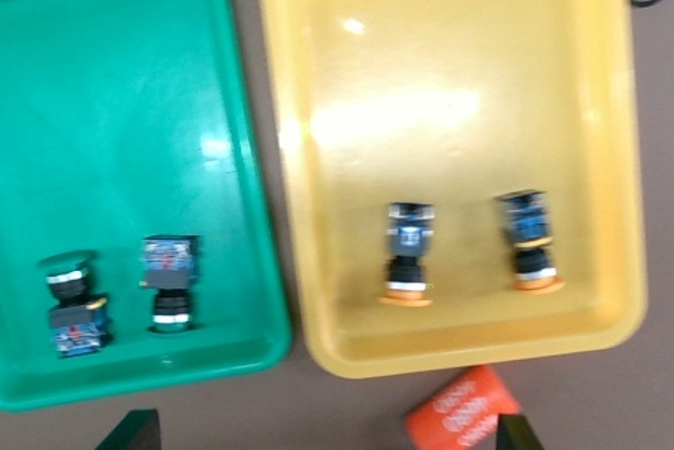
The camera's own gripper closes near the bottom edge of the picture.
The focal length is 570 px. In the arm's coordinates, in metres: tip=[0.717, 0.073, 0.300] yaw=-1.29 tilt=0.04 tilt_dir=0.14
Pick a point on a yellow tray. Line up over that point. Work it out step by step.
Yellow tray: pixel (451, 73)
Where the gripper would land: (352, 267)
Offset right in the image ≈ 0.080 m
Offset up in the image ≈ 0.154 m
Image right, in the arm's axes = (cos(yaw), sin(yaw)) = (cos(-1.29), sin(-1.29)) = (0.277, -0.961)
Image up, in the arm's axes = (-sin(yaw), cos(yaw)) = (0.961, 0.277)
Move = offset right · image right + offset up · image up = 0.080 · (0.277, -0.961) + 0.154 · (0.961, 0.277) = (0.170, -0.034) m
Goal = tip + move = (0.717, 0.073) + (0.170, -0.034) = (0.887, 0.039) m
Length of the move = √(0.170² + (-0.034)²) = 0.173 m
Lined up before moving (within 0.02 m)? 0.173 ≥ 0.02, so no
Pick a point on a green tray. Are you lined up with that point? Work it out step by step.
Green tray: pixel (70, 85)
Where the gripper would land: (352, 267)
Offset right in the image ≈ -0.221 m
Offset up in the image ≈ 0.147 m
Image right, in the arm's axes = (cos(yaw), sin(yaw)) = (cos(-1.29), sin(-1.29)) = (0.277, -0.961)
Image up, in the arm's axes = (-sin(yaw), cos(yaw)) = (0.961, 0.277)
Move = offset right · image right + offset up · image up = -0.221 · (0.277, -0.961) + 0.147 · (0.961, 0.277) = (0.080, 0.253) m
Goal = tip + move = (0.717, 0.073) + (0.080, 0.253) = (0.797, 0.326) m
Length of the move = √(0.080² + 0.253²) = 0.265 m
Lined up (within 0.02 m)? 0.265 ≥ 0.02, so no
